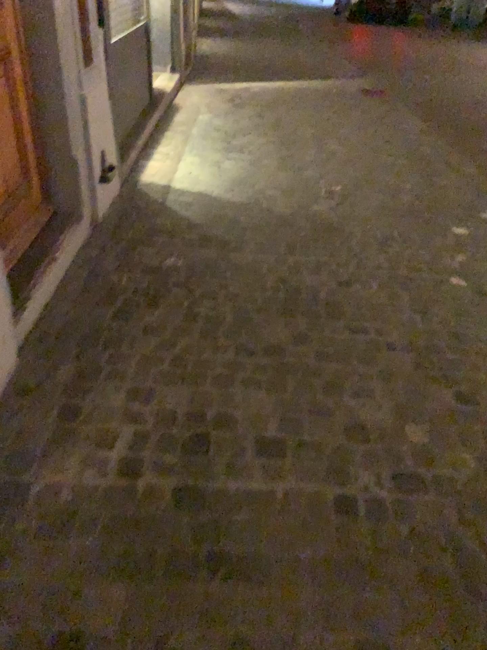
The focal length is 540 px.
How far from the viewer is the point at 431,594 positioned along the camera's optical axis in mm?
1354

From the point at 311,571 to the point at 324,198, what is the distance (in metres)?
2.82

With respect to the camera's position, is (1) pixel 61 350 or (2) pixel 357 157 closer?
(1) pixel 61 350

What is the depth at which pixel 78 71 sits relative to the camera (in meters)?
2.62

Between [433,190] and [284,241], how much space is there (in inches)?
64.9

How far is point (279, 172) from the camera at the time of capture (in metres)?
4.16

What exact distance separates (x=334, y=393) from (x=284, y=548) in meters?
0.68

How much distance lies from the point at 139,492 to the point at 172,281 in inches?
48.5

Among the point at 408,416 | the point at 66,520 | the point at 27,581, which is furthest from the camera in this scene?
the point at 408,416

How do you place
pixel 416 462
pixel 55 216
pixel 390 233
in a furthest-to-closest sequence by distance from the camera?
1. pixel 390 233
2. pixel 55 216
3. pixel 416 462

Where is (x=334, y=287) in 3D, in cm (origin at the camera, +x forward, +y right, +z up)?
(266, 45, 15)

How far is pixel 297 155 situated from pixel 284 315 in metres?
2.60

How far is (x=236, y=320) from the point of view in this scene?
2.34m

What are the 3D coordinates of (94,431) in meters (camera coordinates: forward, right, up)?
(1.72, -0.47, -0.36)

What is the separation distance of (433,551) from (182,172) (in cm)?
316

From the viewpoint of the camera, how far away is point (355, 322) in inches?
94.4

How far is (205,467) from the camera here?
1636 mm

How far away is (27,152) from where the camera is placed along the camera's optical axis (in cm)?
247

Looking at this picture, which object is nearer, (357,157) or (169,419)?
(169,419)

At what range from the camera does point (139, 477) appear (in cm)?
158

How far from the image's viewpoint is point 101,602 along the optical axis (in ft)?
4.18

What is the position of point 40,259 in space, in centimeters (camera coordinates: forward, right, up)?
(243, -91, 26)
